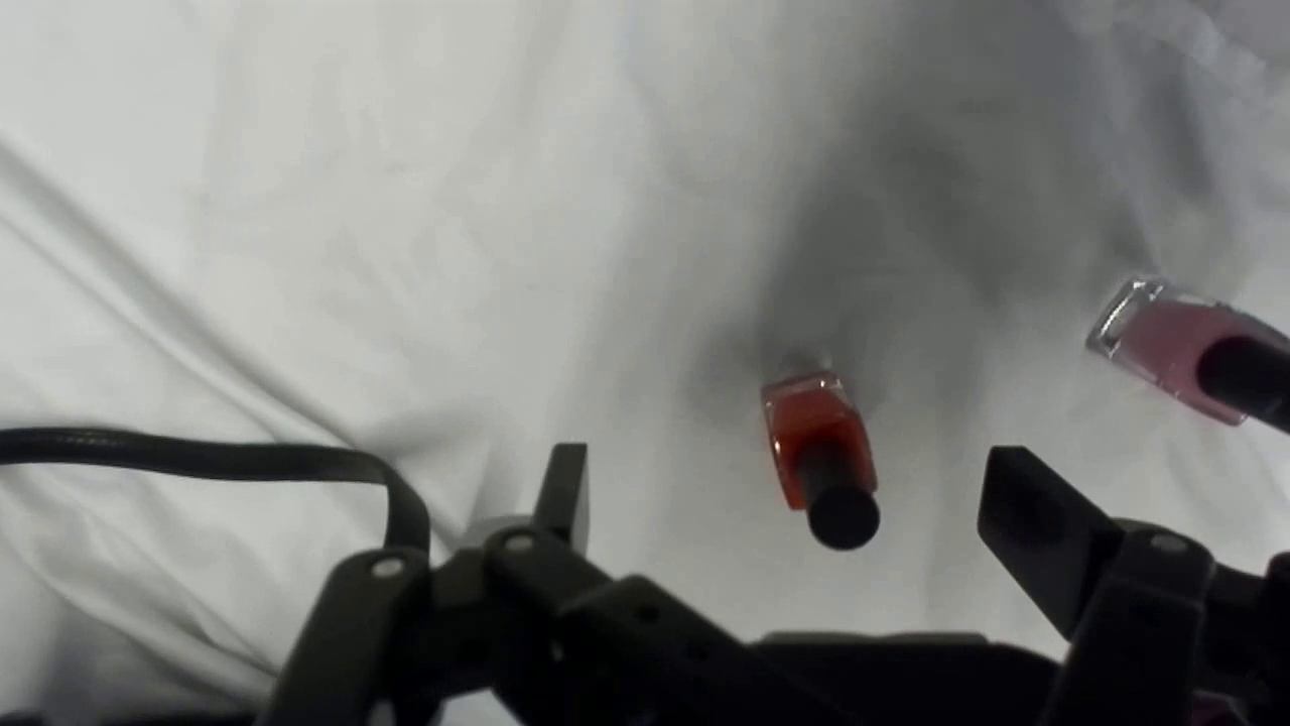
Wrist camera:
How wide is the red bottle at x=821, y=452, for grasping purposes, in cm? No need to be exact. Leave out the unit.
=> 3
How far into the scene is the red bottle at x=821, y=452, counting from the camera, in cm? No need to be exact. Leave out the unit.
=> 21
